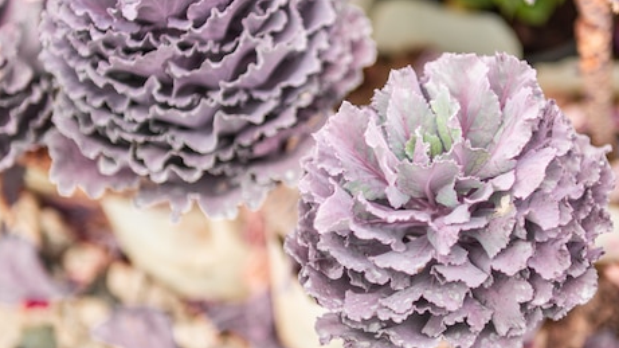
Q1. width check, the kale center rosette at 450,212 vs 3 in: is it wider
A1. yep

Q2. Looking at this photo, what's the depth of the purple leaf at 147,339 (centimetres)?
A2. 96.7 cm

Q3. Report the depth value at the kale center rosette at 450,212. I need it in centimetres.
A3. 67.8 cm

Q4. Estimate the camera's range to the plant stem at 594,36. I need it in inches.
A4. 35.0 in

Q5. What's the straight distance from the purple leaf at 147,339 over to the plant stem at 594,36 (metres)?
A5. 0.379 m

